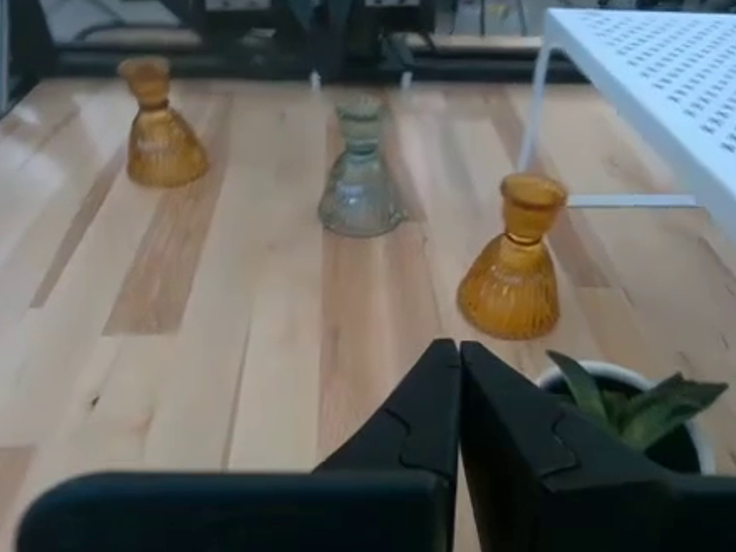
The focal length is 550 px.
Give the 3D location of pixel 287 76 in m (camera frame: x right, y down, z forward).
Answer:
(-0.093, -0.233, 0.639)

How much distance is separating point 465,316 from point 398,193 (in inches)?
5.99

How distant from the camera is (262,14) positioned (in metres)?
0.445

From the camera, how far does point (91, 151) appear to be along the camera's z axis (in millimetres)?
508

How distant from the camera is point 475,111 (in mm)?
588

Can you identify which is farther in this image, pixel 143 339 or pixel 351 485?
pixel 143 339

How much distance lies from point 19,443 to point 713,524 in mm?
324

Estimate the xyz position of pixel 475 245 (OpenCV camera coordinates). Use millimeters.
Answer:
(82, -23, 408)

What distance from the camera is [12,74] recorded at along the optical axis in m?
0.613

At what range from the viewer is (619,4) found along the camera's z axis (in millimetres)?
3026

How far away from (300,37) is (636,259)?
0.314m

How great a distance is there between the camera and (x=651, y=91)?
253 millimetres

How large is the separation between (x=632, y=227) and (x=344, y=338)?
0.259 m

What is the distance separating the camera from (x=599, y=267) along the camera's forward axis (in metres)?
0.390

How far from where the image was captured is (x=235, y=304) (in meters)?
0.358

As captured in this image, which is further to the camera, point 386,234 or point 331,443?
point 386,234

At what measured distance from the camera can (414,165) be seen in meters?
0.497

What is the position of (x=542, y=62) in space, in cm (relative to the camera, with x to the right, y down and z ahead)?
(12.4, -15.1, 37.4)

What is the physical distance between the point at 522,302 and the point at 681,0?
3895 mm

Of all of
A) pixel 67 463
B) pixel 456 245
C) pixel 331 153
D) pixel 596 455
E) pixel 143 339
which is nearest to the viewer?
pixel 596 455

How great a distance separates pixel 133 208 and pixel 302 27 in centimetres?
19.5

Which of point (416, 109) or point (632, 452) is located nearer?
point (632, 452)

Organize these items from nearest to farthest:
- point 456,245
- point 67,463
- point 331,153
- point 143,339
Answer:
point 67,463 → point 143,339 → point 456,245 → point 331,153
